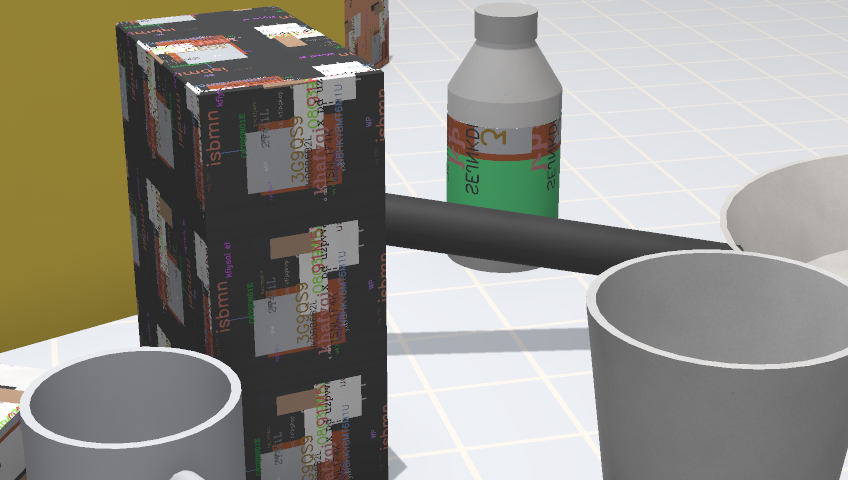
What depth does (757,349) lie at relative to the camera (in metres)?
0.505

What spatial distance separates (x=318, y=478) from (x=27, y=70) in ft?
0.714

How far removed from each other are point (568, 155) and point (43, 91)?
36.6 centimetres

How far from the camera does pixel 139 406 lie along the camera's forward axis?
0.495 meters

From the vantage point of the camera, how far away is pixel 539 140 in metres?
0.730

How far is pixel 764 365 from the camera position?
0.425 metres

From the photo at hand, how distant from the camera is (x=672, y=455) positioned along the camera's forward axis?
1.458 feet

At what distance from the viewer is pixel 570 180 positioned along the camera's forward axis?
87.5 cm

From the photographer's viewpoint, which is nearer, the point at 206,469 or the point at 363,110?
the point at 206,469

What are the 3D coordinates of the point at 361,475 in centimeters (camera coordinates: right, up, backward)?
(-2.3, -8.6, -56.0)

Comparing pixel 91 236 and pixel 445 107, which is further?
pixel 445 107

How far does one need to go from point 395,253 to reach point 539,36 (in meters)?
0.448

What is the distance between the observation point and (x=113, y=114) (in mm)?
668

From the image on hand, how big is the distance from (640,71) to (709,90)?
0.205 feet

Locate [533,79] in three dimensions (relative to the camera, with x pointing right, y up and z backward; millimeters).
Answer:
(51, 75, -724)

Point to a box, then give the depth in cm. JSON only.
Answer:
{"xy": [264, 227], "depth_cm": 50.9}

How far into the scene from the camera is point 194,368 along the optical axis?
48.5 cm

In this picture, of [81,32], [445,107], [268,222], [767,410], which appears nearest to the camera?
[767,410]
